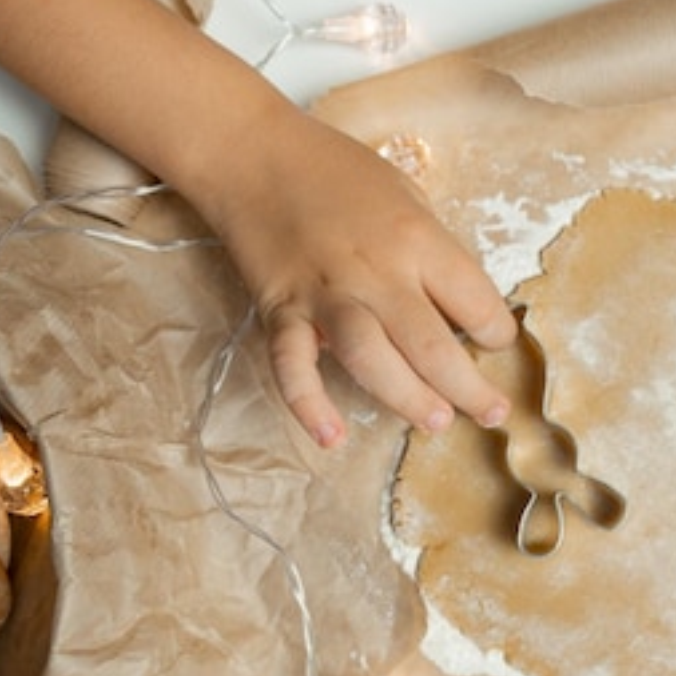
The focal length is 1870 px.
> If you measured the cookie cutter at (549, 463) with a tape, what would you get along its longest side?
[a] 0.039 metres [b] 0.075 metres
b
> Let me know the depth of the cookie cutter at (549, 463).
[a] 4.742 metres [b] 0.588 metres [c] 1.179 metres [d] 2.365 metres
b
